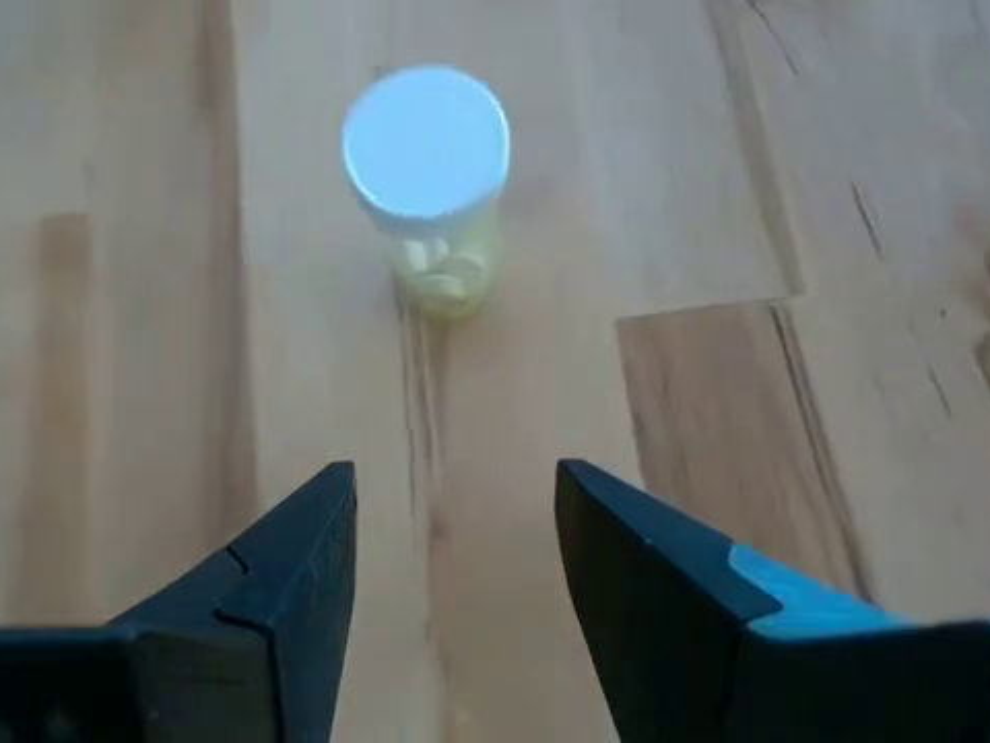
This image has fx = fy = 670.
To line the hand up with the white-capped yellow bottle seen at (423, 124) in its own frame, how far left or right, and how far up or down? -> Go 0.8 centimetres left and 5.5 centimetres up.
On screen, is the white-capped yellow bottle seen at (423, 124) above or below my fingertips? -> The white-capped yellow bottle seen at (423, 124) appears above the fingertips in the photo.
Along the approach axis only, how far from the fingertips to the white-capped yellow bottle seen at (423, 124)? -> 1.5 centimetres from the fingertips.
